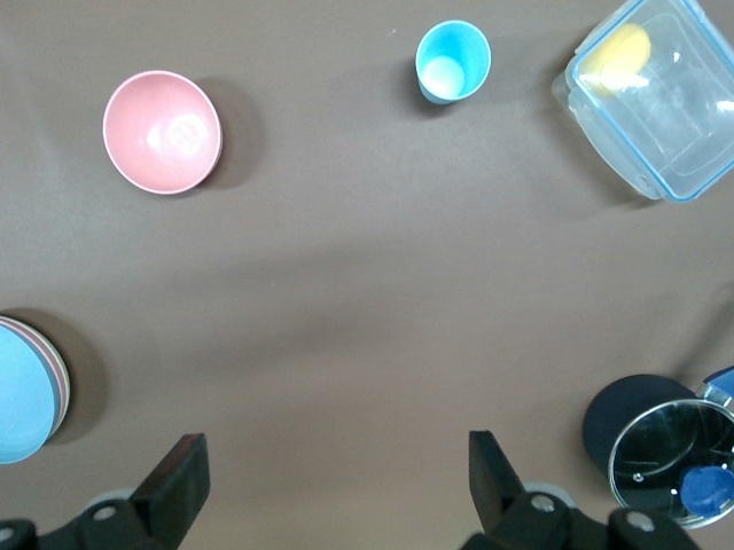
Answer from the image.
Question: Depth comparison between the spot at pixel (49, 329) and the spot at pixel (656, 70): which is farther?
Answer: The spot at pixel (49, 329).

Question: Find the depth of the spot at pixel (500, 444). A rough figure will do.
Answer: Roughly 62cm.

Question: What's the range from the camera to the spot at pixel (155, 324)? A rough figure will do.
Answer: Roughly 60cm.

